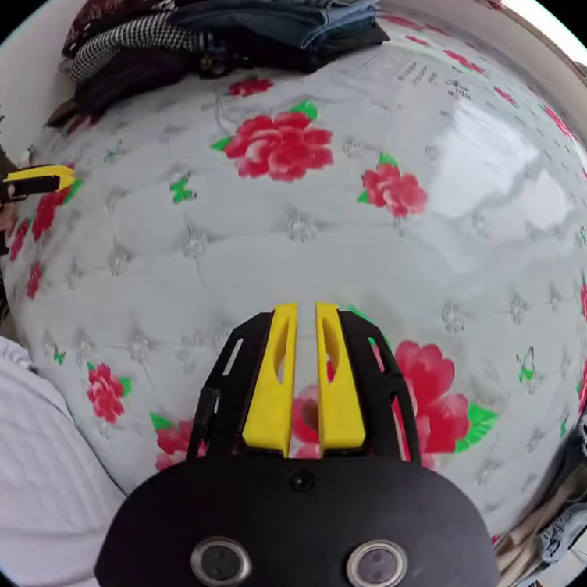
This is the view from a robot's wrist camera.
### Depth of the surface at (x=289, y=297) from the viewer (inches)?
The camera is 11.8 in from the surface at (x=289, y=297).

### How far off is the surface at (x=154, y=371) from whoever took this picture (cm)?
I'd estimate 29.4 cm.

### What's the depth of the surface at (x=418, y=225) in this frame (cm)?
30.7 cm, roughly.

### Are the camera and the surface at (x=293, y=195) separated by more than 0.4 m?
Nope

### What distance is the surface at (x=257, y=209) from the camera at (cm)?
Looks like 33.1 cm.

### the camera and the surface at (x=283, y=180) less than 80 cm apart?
Yep

